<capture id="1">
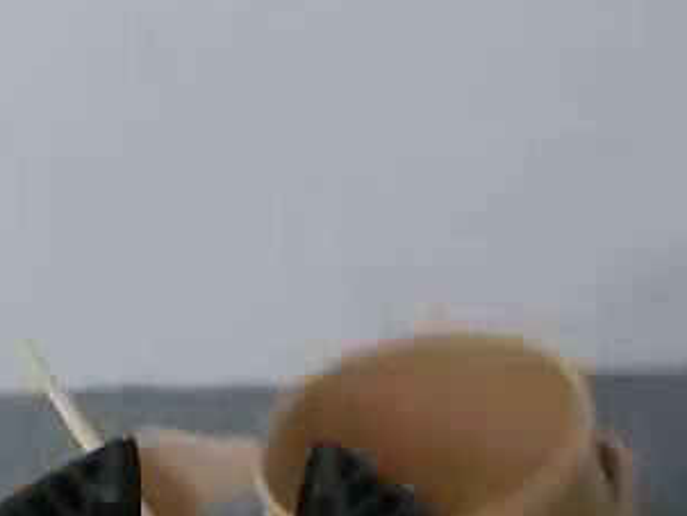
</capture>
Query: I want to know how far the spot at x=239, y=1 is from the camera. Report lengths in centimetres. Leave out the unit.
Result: 44
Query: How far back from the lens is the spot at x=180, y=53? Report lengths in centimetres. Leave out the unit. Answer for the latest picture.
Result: 46
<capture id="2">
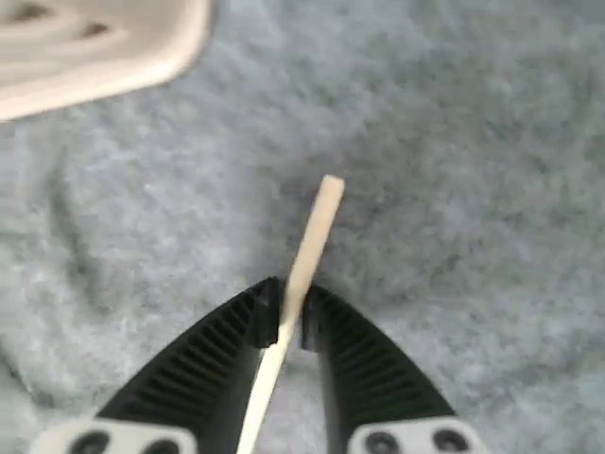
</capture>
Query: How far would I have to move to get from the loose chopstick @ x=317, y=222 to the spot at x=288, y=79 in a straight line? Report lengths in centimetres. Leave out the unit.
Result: 4
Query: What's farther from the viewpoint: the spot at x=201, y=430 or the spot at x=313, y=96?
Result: spot at x=313, y=96
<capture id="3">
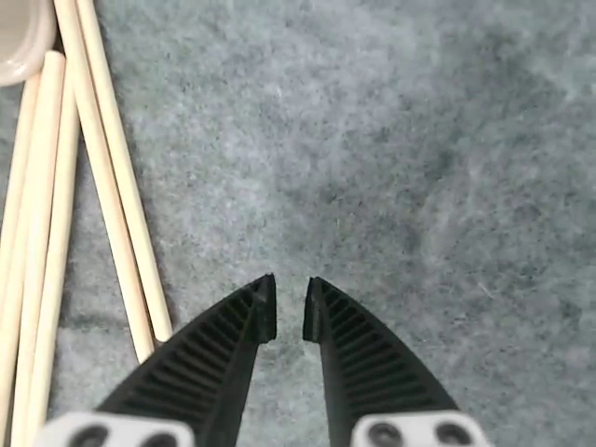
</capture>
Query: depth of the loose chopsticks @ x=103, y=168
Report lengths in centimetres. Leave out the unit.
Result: 14
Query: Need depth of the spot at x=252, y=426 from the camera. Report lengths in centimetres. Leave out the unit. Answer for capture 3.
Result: 15
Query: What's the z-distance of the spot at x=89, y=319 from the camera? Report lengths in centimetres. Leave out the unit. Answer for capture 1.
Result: 57
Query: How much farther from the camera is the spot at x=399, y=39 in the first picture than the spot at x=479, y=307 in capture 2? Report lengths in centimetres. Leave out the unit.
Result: 32
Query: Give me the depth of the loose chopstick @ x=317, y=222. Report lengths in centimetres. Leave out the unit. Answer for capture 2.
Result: 11
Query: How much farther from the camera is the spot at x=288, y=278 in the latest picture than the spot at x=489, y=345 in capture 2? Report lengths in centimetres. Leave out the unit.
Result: 2
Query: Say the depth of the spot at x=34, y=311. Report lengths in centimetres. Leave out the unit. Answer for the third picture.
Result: 14
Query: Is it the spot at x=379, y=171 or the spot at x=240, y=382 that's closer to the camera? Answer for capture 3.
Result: spot at x=240, y=382
